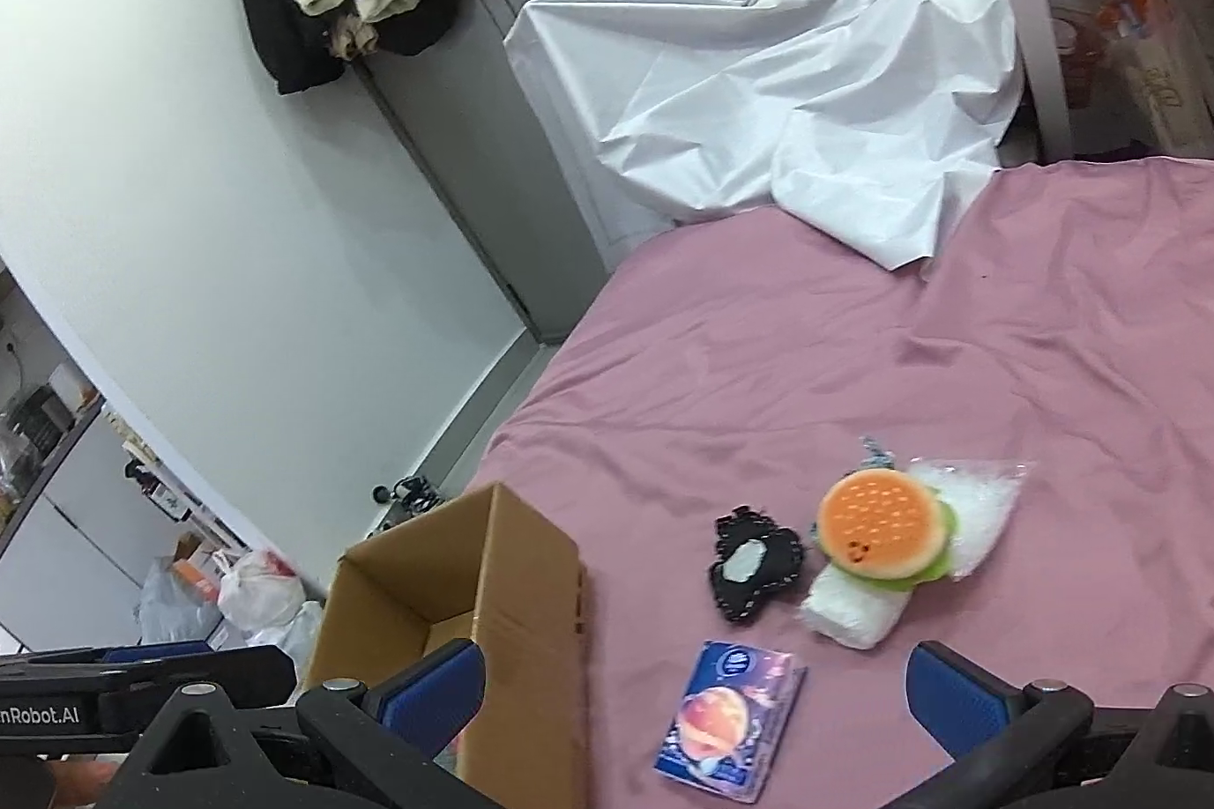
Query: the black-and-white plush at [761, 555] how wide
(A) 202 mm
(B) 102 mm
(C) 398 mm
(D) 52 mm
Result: (D) 52 mm
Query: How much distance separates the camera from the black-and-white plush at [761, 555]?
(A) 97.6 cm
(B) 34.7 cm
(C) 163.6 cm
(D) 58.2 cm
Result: (B) 34.7 cm
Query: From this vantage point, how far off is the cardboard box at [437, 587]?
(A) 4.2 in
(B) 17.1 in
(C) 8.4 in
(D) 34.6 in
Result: (B) 17.1 in
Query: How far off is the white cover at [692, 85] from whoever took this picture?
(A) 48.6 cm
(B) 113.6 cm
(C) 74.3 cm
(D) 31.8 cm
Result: (C) 74.3 cm
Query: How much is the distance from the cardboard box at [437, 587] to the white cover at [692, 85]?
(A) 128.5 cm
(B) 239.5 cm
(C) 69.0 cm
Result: (C) 69.0 cm
